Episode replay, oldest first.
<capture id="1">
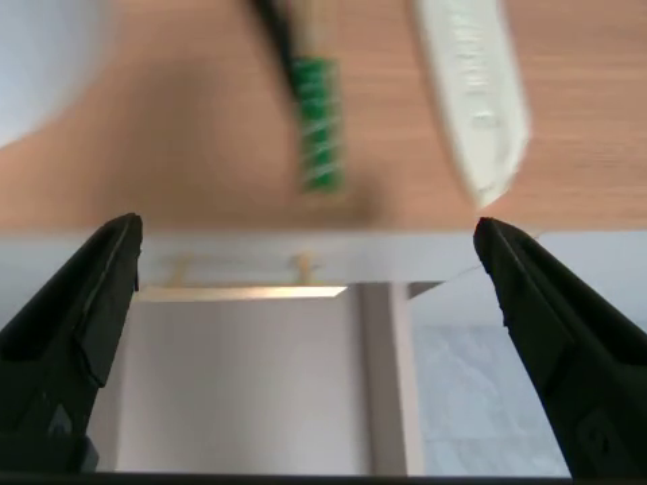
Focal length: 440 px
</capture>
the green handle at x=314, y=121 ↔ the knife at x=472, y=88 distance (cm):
8
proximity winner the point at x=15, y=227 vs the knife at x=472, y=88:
point at x=15, y=227
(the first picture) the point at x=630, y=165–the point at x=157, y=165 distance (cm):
22
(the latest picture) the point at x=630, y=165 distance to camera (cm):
22
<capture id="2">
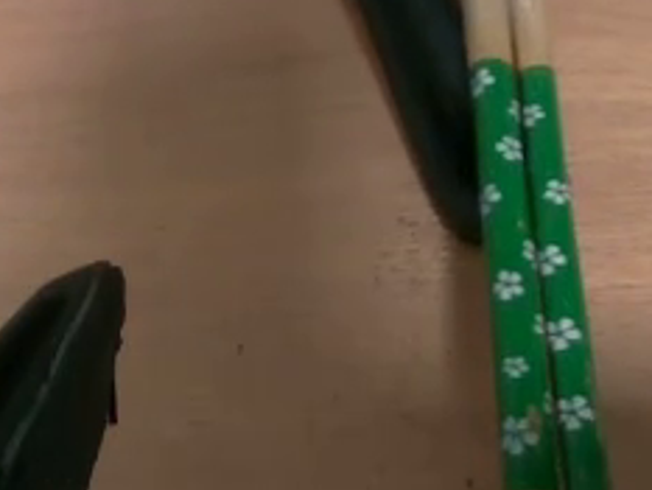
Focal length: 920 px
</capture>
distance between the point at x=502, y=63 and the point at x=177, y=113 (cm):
5
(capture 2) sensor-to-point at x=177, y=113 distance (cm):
16
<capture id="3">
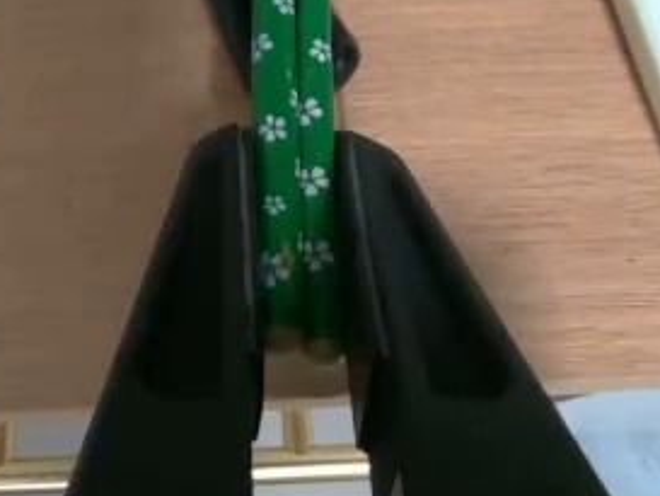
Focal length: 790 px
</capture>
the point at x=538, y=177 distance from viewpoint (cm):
14
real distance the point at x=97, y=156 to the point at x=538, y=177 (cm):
7
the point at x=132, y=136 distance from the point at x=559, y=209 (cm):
7
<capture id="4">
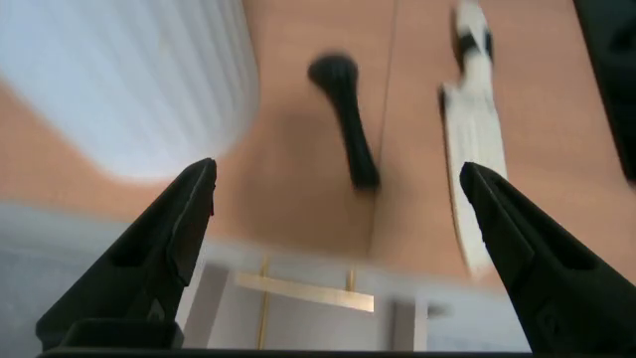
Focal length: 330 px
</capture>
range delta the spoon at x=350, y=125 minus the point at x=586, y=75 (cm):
-6
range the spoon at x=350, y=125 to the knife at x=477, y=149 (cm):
10
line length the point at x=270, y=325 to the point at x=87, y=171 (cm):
40
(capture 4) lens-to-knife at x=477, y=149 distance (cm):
24
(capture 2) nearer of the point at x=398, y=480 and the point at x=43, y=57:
point at x=398, y=480
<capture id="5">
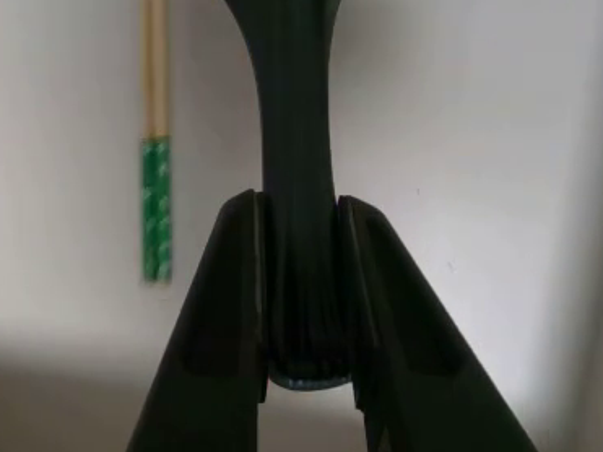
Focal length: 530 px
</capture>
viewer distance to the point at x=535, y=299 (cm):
23
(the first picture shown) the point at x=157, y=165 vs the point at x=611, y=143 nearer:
point at x=157, y=165
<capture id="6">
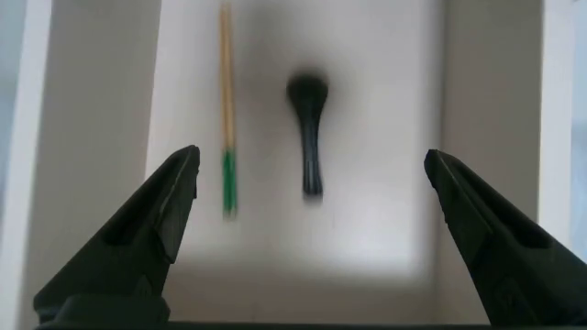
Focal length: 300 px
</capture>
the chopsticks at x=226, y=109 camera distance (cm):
30
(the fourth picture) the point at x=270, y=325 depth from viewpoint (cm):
53
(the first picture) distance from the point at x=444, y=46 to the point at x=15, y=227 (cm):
21
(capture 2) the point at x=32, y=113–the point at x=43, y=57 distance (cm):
1
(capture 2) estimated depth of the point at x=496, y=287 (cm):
13
